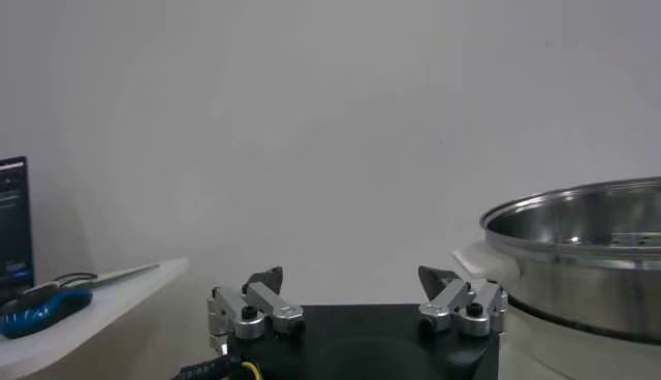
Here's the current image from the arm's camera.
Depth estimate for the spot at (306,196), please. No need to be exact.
around 67 centimetres

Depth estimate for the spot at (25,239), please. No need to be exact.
around 63 centimetres

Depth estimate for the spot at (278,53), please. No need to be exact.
around 65 centimetres

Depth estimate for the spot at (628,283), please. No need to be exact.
around 25 centimetres

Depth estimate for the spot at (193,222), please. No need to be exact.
around 68 centimetres

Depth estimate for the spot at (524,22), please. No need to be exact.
around 63 centimetres

